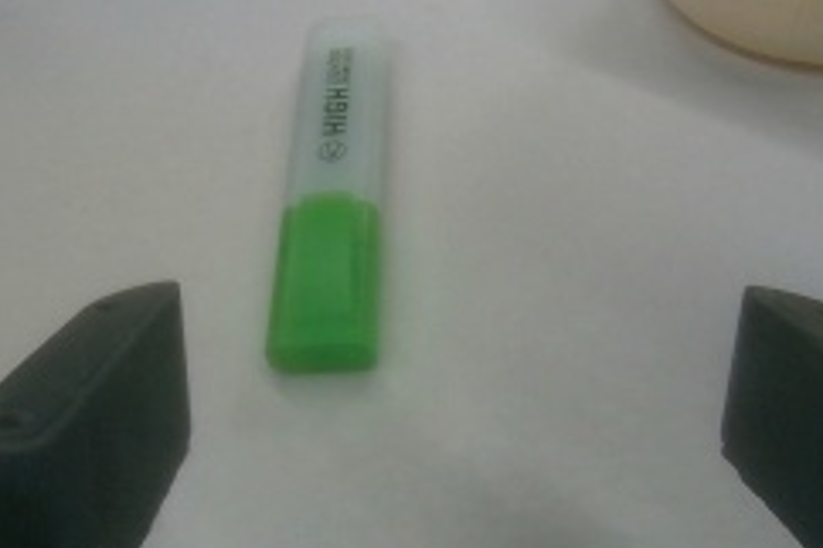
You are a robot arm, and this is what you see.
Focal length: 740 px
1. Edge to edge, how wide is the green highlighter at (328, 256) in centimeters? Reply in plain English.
The real width of the green highlighter at (328, 256) is roughly 2.3 centimetres.
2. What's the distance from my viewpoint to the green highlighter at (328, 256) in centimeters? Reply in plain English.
Along the camera's viewing axis, the green highlighter at (328, 256) is 17.2 centimetres out.
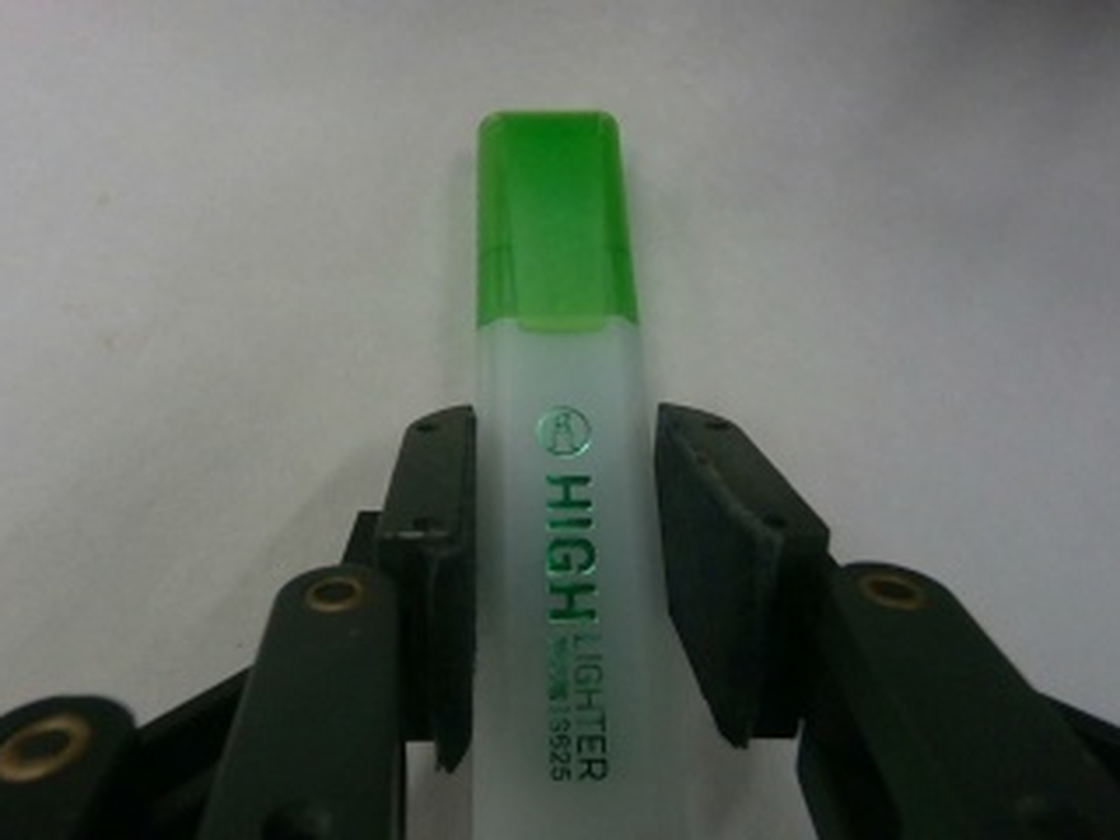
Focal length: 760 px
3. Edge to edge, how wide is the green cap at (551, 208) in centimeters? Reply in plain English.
The real width of the green cap at (551, 208) is roughly 2.0 centimetres.
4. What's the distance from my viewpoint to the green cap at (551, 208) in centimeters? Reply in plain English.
Along the camera's viewing axis, the green cap at (551, 208) is 10.7 centimetres out.
